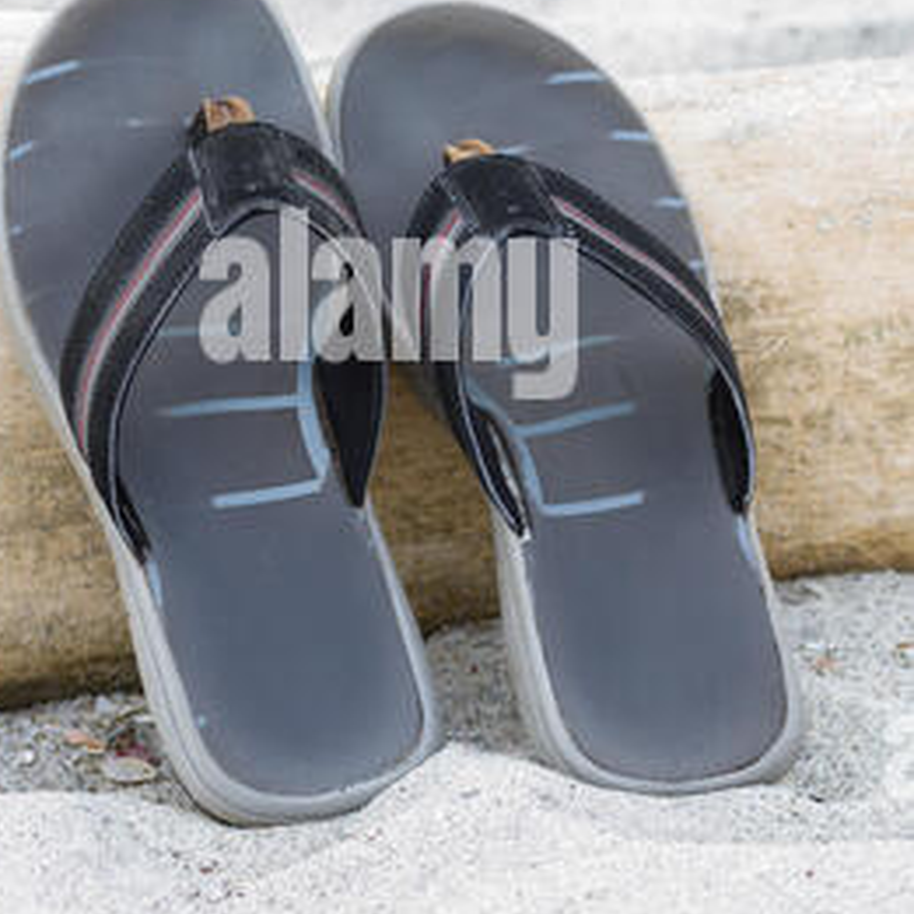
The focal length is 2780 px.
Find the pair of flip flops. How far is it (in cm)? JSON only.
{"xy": [299, 428], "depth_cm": 91.0}
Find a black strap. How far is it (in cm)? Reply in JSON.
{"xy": [166, 271], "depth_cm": 87.5}
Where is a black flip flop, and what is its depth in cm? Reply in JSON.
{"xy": [201, 428], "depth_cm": 90.3}
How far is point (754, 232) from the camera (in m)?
0.925
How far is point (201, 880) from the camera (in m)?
0.795
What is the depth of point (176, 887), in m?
0.789
